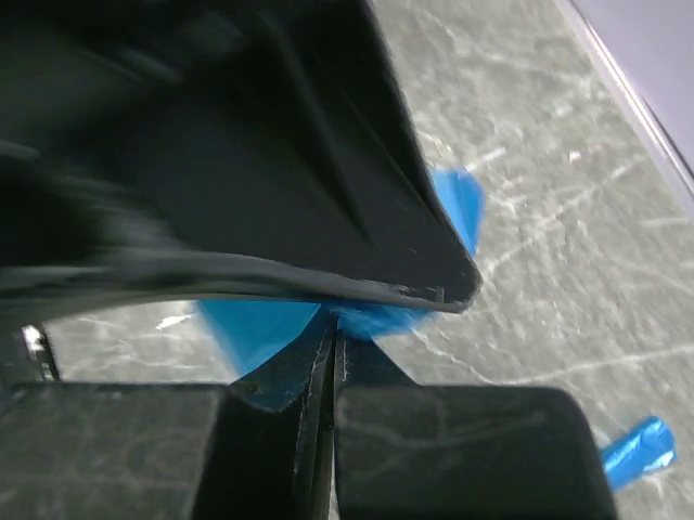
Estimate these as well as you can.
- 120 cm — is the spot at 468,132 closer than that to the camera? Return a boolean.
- true
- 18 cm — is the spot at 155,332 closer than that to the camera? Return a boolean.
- false
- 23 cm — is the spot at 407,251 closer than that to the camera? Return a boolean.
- true
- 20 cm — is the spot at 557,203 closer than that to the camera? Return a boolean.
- false
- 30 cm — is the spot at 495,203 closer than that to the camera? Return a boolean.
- false
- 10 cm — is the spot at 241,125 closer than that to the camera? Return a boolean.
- true
